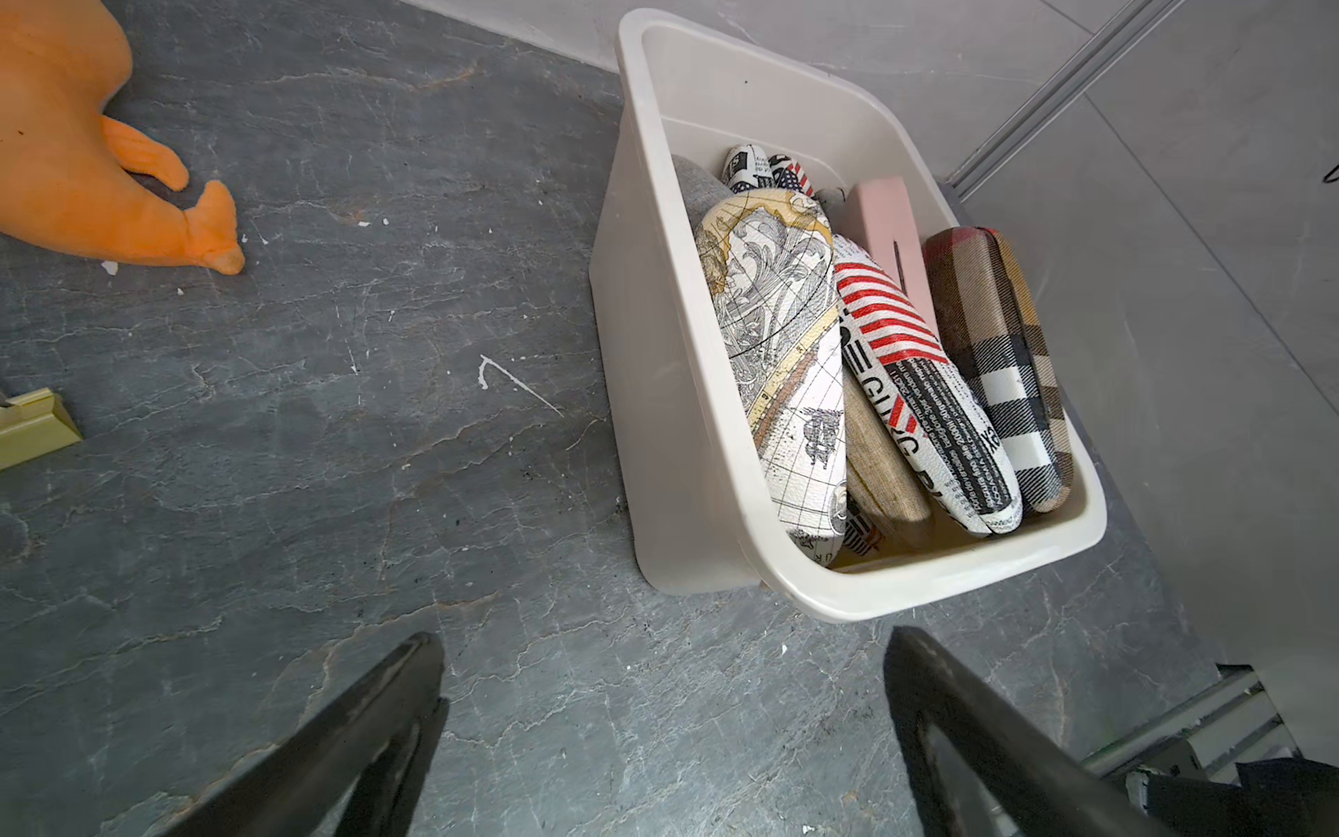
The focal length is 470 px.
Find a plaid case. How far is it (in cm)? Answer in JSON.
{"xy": [992, 338], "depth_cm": 24.7}
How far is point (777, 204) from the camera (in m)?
0.20
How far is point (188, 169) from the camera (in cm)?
30.5
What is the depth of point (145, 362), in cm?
25.3
